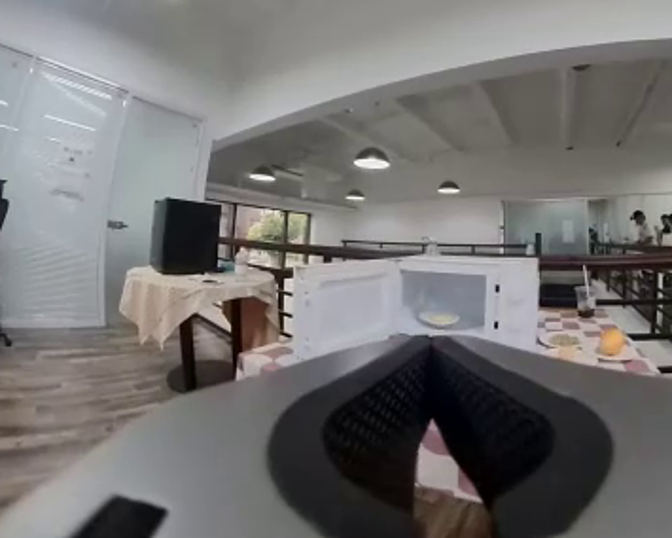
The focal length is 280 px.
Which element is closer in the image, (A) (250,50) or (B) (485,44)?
(B) (485,44)

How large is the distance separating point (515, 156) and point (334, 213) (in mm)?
3640

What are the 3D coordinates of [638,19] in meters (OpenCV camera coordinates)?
(1.504, -1.221, 0.554)

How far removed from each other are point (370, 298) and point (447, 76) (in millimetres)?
1548

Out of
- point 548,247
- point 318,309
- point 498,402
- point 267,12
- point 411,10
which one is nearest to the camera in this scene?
point 498,402

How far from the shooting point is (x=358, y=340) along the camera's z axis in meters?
0.839

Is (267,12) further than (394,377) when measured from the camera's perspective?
Yes

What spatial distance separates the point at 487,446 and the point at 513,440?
1.5cm

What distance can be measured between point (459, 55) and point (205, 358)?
10.370 ft

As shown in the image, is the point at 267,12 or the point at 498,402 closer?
the point at 498,402

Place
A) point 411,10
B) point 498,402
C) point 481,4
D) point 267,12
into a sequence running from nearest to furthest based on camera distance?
point 498,402 < point 481,4 < point 411,10 < point 267,12

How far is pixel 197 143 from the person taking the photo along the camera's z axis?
10.878 ft

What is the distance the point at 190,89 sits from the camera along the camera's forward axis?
2.996 metres

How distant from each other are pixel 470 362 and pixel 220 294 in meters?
1.684

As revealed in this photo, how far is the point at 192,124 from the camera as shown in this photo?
322.0 centimetres

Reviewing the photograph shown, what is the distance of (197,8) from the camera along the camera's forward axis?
95.32 inches

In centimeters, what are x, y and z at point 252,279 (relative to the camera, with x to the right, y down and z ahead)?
(-53.1, 7.4, 189.6)

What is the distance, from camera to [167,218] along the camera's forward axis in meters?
1.797

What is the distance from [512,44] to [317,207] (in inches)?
183.29

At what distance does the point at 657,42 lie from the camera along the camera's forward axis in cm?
53.5

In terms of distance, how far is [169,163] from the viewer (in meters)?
3.142

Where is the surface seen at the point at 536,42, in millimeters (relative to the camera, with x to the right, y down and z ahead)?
(1060, -1223, 983)

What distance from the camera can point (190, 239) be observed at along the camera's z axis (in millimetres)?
1903
